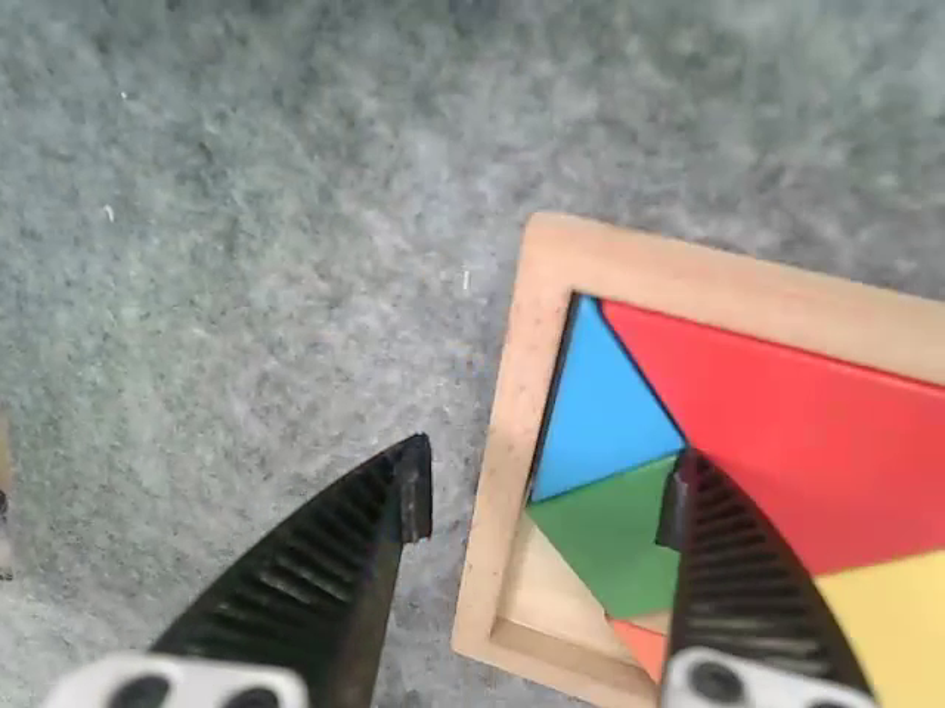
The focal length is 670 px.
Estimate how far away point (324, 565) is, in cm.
9.6
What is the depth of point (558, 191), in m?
0.128
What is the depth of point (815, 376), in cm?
12.4
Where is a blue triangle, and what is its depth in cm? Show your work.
Location: (609, 427)
Endpoints: (555, 397), (674, 426)
Size in pixels = √((674 - 555)² + (426 - 397)²) = 122 px
Real size ≈ 2.5 cm
Depth = focal length · real size / size in pixels = 670 · 2.5 / 122 = 13.7 cm
